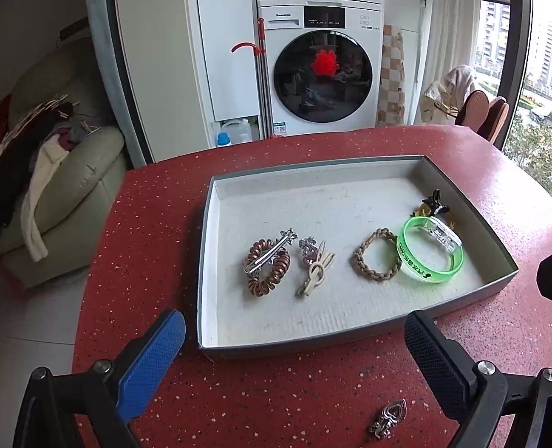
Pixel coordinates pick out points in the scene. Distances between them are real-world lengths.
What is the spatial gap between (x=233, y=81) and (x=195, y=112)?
35.3 cm

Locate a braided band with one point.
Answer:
[375,252]

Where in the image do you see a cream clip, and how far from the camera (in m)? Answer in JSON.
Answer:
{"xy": [315, 267], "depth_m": 0.230}

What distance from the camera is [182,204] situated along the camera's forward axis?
33.8cm

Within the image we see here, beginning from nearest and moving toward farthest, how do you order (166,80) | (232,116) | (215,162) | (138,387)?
(138,387) < (215,162) < (166,80) < (232,116)

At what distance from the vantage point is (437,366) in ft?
0.231

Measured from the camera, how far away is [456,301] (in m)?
0.165

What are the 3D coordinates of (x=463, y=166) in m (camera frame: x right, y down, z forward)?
(0.320, -0.104, 0.359)

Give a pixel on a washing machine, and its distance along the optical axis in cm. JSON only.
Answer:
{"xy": [324, 72], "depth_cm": 109.3}

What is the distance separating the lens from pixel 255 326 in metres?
0.201

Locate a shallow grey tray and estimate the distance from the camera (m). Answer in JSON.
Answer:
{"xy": [222, 209], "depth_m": 0.313}

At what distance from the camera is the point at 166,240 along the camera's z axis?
28.9cm

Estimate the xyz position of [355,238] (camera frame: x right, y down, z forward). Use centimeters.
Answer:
(8.1, 1.4, 25.9)

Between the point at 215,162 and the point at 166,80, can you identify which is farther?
the point at 166,80

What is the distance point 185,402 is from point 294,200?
24.2 centimetres

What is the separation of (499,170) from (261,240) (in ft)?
1.502

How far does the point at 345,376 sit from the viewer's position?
0.545 feet

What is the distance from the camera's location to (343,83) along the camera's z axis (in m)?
1.134

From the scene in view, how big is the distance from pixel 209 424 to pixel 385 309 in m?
0.170

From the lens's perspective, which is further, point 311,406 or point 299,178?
point 299,178

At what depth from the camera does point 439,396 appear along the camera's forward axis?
64 millimetres

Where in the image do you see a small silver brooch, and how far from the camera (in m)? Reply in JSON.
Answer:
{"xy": [388, 418], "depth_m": 0.132}

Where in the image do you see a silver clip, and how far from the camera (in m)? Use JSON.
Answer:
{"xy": [266, 258], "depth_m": 0.226}
